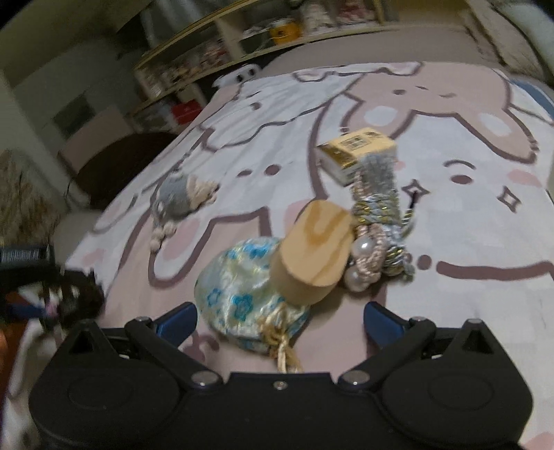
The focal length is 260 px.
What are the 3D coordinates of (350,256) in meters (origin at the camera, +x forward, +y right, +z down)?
(0.176, 0.047, 0.011)

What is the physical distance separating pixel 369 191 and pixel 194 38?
1539 millimetres

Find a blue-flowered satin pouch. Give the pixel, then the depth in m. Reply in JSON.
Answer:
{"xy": [243, 297], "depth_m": 0.170}

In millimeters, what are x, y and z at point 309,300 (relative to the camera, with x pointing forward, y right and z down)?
(159, 16, 38)

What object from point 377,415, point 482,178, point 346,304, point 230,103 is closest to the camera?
point 377,415

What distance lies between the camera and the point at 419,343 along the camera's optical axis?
70 mm

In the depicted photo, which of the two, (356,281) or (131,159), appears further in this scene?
(131,159)

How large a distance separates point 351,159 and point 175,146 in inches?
15.06

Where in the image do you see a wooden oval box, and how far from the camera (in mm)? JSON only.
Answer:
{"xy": [314, 251], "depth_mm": 164}

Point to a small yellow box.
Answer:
[358,153]

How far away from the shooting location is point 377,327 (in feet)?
0.372

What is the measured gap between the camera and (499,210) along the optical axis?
0.561ft

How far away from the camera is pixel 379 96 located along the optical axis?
0.355 metres

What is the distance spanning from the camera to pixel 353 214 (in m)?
0.190

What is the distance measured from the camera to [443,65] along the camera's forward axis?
14.29 inches

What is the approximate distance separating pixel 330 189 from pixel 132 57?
270.8 cm

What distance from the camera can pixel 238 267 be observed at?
0.617ft

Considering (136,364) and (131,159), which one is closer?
(136,364)

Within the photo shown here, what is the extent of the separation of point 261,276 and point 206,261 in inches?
3.05

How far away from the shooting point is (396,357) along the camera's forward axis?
6.3 cm
